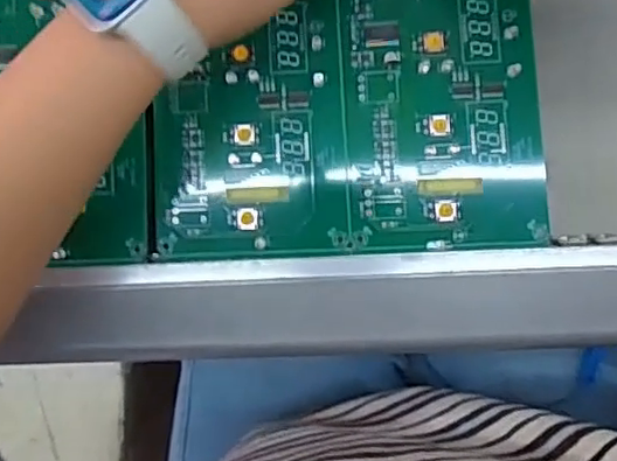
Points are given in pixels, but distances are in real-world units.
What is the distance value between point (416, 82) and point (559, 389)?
262mm

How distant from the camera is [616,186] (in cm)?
47.4

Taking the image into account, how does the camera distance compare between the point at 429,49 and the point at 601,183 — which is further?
the point at 601,183

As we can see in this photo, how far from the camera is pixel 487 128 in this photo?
0.359 metres

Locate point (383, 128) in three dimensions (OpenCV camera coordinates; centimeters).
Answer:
(3.9, -5.4, 36.0)

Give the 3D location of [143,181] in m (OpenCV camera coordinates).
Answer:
(-0.088, -0.027, 0.362)

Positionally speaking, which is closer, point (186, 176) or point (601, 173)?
point (186, 176)

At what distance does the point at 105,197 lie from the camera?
0.362m

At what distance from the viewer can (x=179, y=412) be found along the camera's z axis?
531mm

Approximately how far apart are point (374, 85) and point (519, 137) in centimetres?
7.9

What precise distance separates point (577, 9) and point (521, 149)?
15.9cm

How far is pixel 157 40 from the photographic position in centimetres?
24.8

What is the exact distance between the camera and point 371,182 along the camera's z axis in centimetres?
36.0

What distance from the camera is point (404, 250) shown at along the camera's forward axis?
36.0 centimetres

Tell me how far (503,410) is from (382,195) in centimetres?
12.8

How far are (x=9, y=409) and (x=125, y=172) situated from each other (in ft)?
1.039

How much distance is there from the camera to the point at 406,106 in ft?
1.180

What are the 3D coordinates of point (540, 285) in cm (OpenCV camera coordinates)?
(11.4, 2.5, 35.6)

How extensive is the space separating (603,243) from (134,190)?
0.796 feet

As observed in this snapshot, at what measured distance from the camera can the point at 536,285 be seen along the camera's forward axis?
356mm
